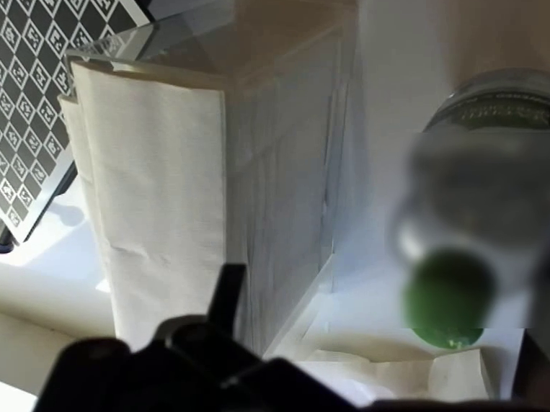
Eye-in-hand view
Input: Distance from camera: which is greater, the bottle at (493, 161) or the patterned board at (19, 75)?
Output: patterned board
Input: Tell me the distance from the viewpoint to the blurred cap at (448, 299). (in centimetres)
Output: 18.1
